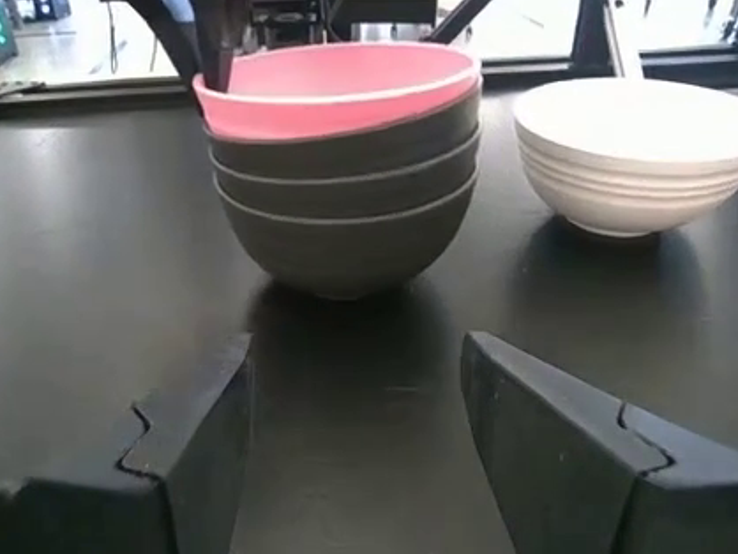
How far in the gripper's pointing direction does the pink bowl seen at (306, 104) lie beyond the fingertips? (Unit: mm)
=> 165mm
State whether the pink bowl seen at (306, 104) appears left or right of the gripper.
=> left
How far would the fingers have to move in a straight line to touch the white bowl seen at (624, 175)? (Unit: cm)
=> 28.5cm
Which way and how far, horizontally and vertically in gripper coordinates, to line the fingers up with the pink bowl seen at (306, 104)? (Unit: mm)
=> 12mm left / 35mm up
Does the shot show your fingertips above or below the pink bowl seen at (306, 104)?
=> below
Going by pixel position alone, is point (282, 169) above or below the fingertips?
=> above
